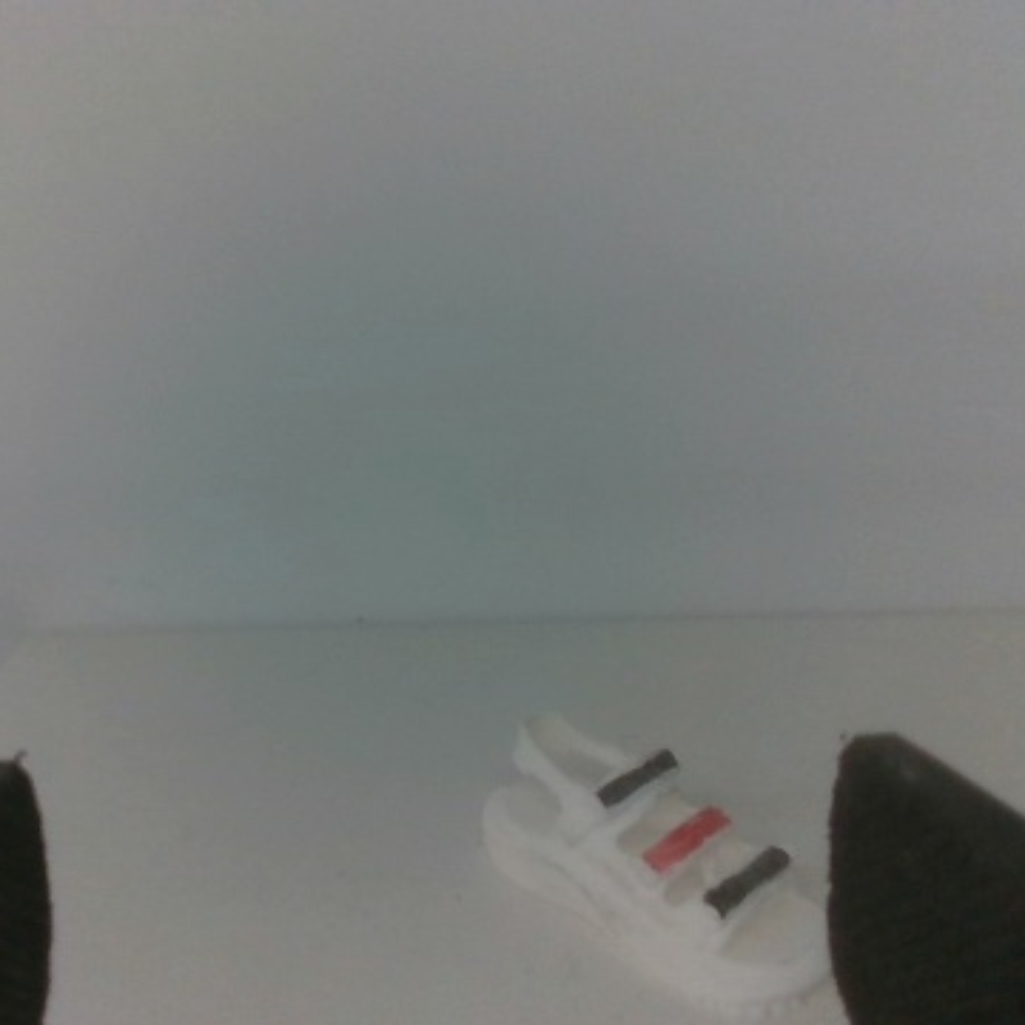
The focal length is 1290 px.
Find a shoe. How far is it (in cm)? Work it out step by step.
Location: (659, 895)
Edge pixels: (615, 955), (722, 811)
Size in the image = √((722 − 615)² + (955 − 811)²) = 179 px
True size ≈ 5.9 cm
Distance from the camera = focal length × true size ÷ size in the image = 1290 × 5.9 ÷ 179 = 42.5 cm
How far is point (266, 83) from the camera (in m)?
0.575
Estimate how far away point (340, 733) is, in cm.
56.7
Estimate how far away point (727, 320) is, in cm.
61.8
